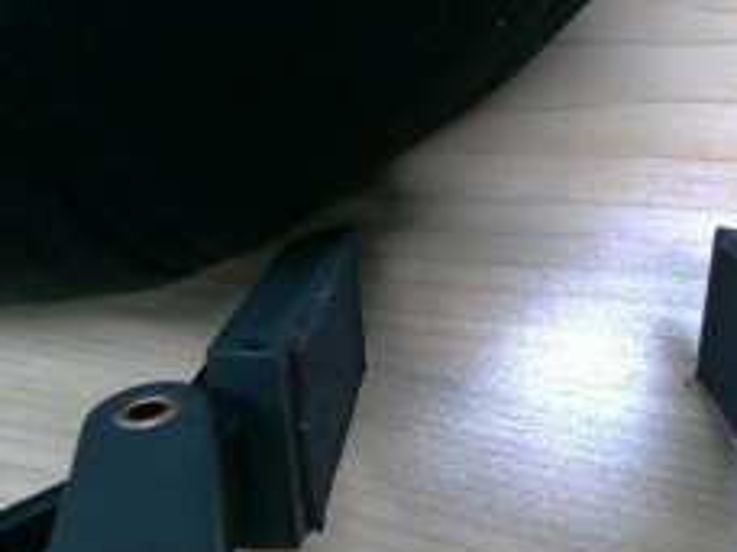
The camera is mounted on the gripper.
closest between the point at x=725, y=117 and the point at x=143, y=95: point at x=143, y=95
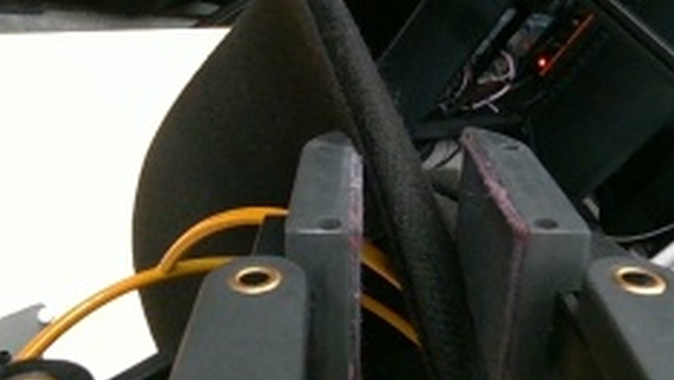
closest between the point at x=479, y=125 and the point at x=427, y=53: point at x=427, y=53
